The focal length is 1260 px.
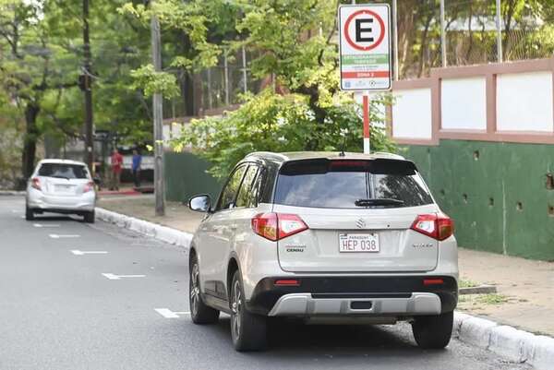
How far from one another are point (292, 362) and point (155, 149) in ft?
69.1

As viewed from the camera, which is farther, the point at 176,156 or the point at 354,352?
the point at 176,156

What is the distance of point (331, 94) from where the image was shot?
18797 millimetres

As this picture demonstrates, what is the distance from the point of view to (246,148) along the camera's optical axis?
1828 cm

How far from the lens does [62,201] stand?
1254 inches

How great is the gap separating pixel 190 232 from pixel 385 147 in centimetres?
800

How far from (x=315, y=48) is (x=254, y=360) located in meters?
9.17

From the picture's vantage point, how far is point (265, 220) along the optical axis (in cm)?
997

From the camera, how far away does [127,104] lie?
170ft

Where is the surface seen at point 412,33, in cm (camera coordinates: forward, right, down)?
(2236, 239, -268)

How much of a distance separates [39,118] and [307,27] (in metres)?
41.4

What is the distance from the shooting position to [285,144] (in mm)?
18438

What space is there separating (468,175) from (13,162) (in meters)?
47.9

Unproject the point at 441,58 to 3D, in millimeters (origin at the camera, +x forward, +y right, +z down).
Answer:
(21219, 2765, -2122)

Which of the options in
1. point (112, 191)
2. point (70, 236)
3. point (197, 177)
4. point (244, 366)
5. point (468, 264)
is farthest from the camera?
point (112, 191)

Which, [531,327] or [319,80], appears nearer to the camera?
[531,327]

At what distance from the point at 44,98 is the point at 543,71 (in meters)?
42.8

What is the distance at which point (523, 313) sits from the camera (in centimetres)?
1182

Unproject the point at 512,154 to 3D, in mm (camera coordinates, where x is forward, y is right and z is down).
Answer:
(18375, 3427, -443)

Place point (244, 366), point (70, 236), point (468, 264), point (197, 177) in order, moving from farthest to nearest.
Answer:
point (197, 177) → point (70, 236) → point (468, 264) → point (244, 366)

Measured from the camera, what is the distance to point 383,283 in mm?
9867

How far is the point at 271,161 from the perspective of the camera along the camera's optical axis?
10711 mm

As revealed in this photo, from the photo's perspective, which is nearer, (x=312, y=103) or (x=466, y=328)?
(x=466, y=328)
